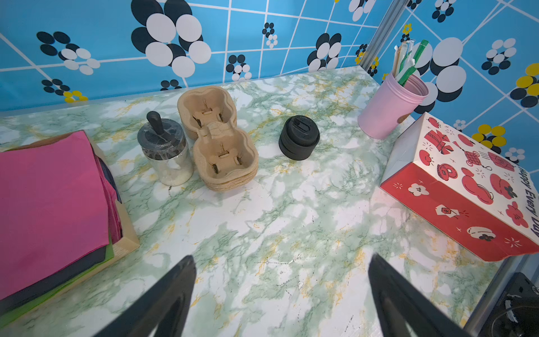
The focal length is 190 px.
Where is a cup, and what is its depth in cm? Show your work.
Position in the image: (395, 100)
Endpoints: (377, 91), (405, 118)
Apparent size = √((405 - 377)² + (118 - 91)²) = 39 px
Actual size ≈ 10.0 cm
Distance from the camera = focal length × actual size / apparent size = 190 × 10.0 / 39 = 48.7 cm
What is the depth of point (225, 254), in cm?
32.3
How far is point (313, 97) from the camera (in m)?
0.611
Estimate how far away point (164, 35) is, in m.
0.429
